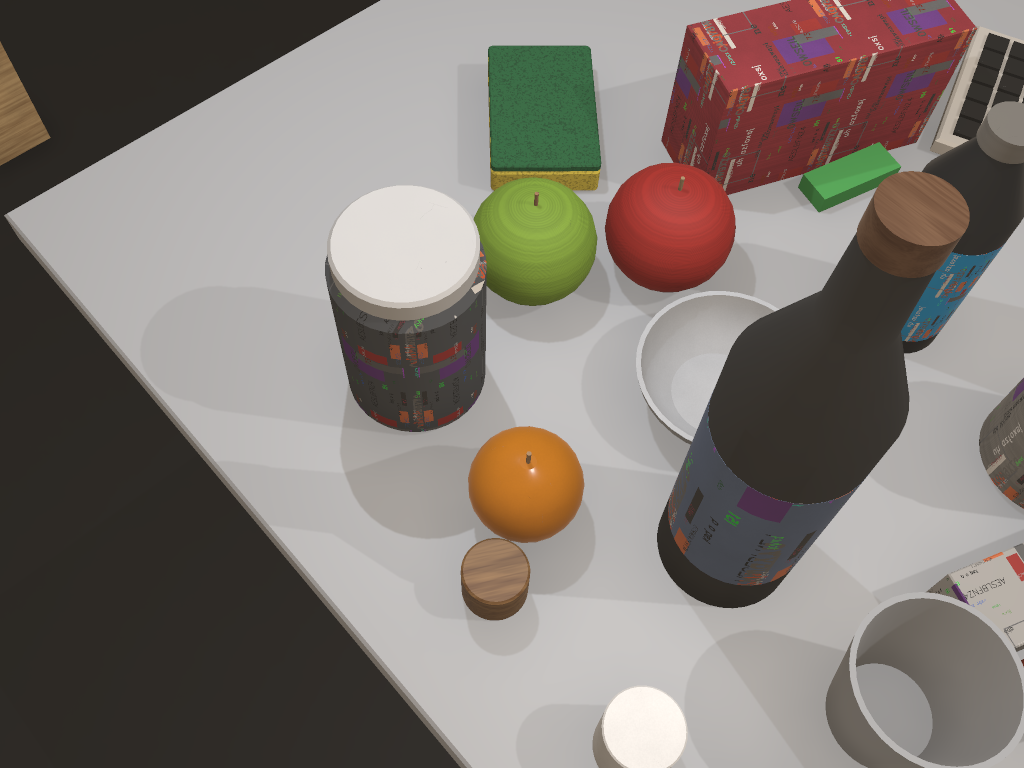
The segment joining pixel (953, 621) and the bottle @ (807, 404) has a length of 0.185 m.
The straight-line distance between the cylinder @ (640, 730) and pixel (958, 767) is 0.141 m.
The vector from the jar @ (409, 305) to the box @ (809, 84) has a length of 0.309 m.
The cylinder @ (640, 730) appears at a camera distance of 0.489 m.
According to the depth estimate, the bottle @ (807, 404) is 0.390 m from the camera.
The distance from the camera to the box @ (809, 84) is 0.636 m.
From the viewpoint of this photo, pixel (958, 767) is 0.454 m away.
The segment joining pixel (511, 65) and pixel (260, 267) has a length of 0.230 m.
